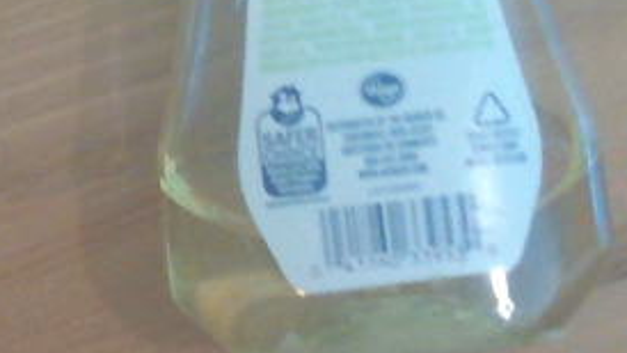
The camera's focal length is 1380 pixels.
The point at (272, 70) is 37 millimeters above the table.
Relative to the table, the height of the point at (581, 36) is 0 millimeters.
